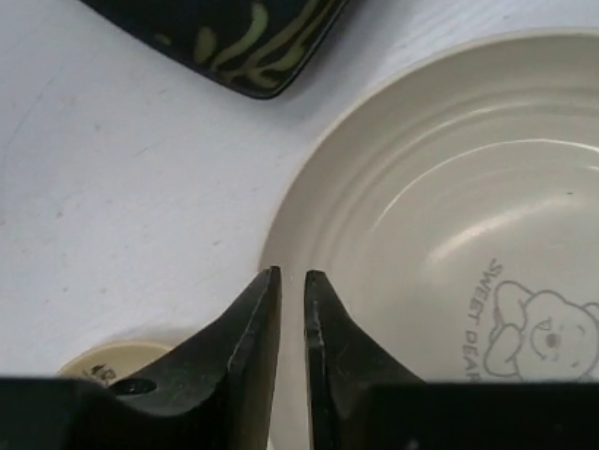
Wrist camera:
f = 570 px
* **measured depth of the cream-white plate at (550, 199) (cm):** 19
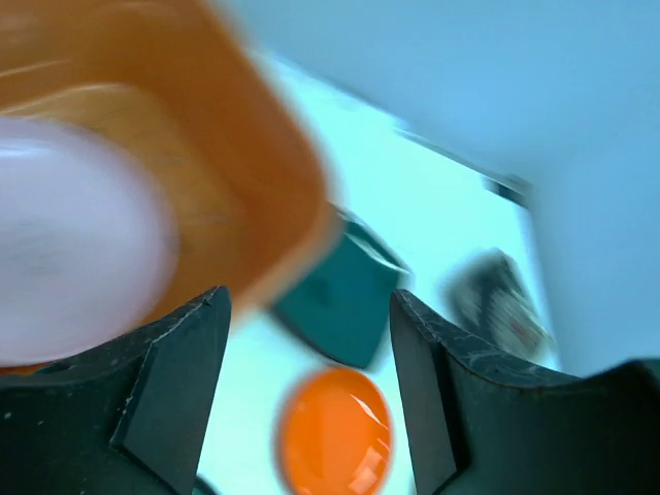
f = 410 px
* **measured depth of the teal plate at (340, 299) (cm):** 51
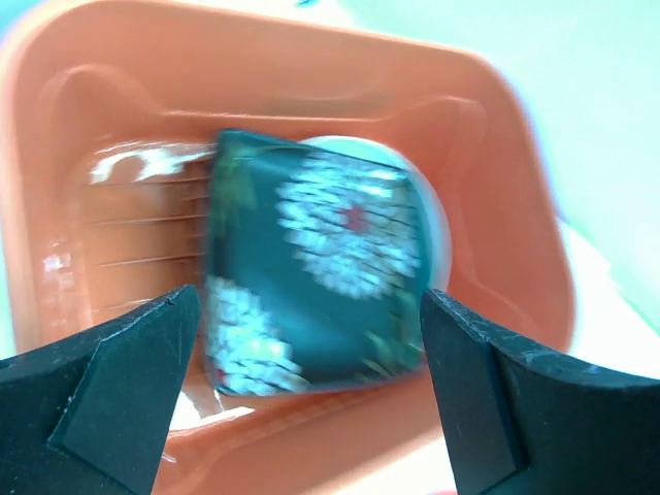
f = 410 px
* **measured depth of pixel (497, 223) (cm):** 38
